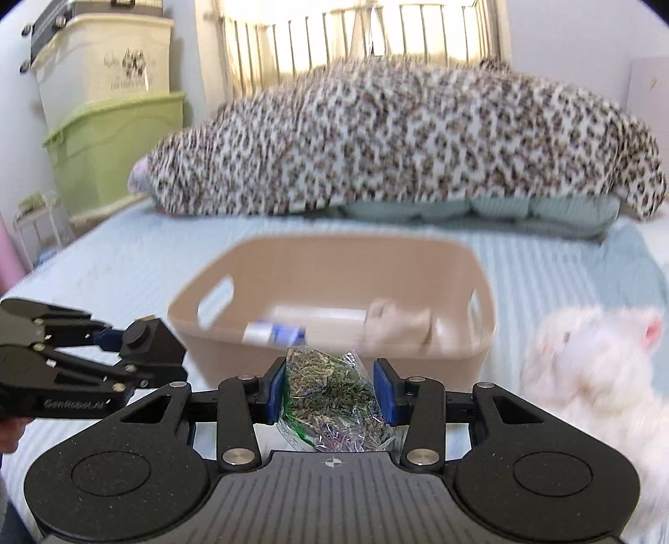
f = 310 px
Q1. How far is pixel [378, 204] from me, looking through this camera? A rough figure will do. Answer in a sentence.
A1. Pixel [378, 204] sits about 26 inches away.

Q2. How much distance separates the camera from pixel [307, 298]? A rough figure will do. Answer in a sentence.
A2. It's 17 inches away.

Q3. What is the distance between the camera and pixel [136, 193]? A rough figure will do. Answer in a sentence.
A3. It's about 36 inches away.

Q4. Distance of pixel [66, 241] from the lens? A rough figure will do. Answer in a sentence.
A4. It's about 42 inches away.

Q5. I'm checking: pixel [560, 98] further than 40 inches from the camera?
A5. No

